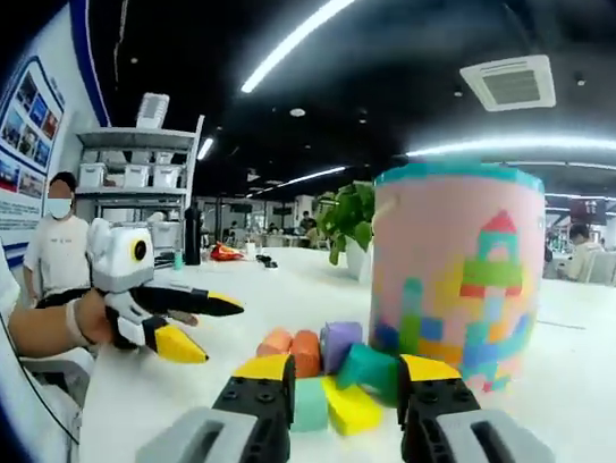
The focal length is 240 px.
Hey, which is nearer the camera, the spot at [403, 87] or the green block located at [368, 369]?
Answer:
the green block located at [368, 369]
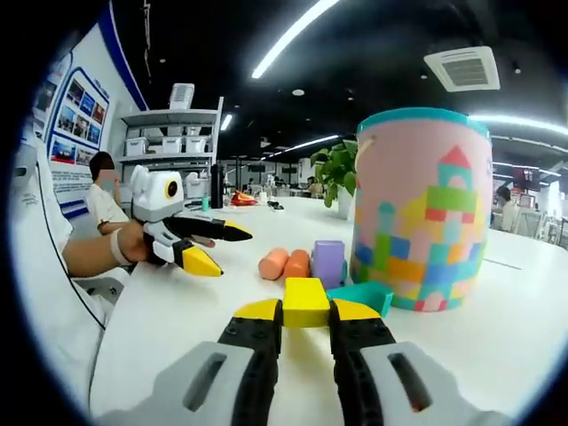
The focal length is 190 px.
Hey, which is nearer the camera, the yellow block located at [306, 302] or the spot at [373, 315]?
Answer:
the spot at [373, 315]
